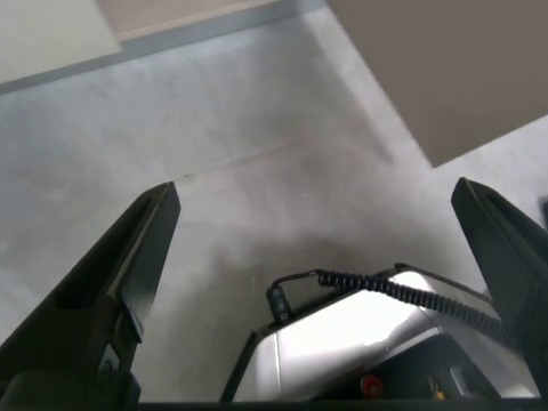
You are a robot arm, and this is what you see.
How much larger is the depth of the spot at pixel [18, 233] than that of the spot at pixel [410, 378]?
Depth difference is 8.8 in.
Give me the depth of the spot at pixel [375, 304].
18.6 in or so.
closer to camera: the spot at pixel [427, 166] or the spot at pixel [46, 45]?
the spot at pixel [46, 45]
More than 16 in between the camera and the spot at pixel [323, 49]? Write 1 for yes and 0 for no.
1
